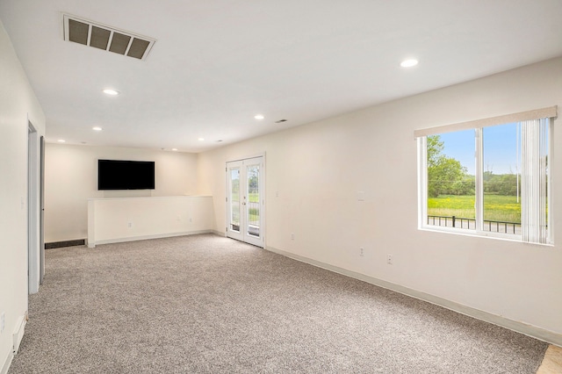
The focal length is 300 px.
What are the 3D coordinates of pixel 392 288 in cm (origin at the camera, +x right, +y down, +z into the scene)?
(147, 133, 392)

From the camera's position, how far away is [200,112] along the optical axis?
4.48 m

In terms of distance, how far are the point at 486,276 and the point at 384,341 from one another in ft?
4.36

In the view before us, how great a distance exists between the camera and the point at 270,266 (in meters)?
5.13

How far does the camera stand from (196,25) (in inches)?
81.4

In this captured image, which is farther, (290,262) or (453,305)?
(290,262)

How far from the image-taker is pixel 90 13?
6.30ft

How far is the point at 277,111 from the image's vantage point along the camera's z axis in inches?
174

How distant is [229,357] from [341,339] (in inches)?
38.9

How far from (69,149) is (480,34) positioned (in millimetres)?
8664

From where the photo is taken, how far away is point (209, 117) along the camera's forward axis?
4.75 meters

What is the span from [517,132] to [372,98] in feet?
5.15

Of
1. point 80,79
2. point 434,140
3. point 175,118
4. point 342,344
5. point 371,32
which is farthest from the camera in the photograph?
point 175,118

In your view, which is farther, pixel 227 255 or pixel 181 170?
pixel 181 170

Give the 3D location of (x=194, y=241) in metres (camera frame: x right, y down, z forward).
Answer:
(-2.15, 1.37, 7.43)

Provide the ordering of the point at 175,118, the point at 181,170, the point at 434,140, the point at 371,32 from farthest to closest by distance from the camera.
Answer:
the point at 181,170
the point at 175,118
the point at 434,140
the point at 371,32

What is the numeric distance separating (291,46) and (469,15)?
125 cm

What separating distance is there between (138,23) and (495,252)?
370 centimetres

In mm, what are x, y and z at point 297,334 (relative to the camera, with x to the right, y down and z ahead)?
(150, 1361, 2762)

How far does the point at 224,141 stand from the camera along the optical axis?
728 cm

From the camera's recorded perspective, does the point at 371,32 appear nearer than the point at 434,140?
Yes

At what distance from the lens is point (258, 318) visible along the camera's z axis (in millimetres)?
3100

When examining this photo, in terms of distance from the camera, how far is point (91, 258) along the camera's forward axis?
5797 mm
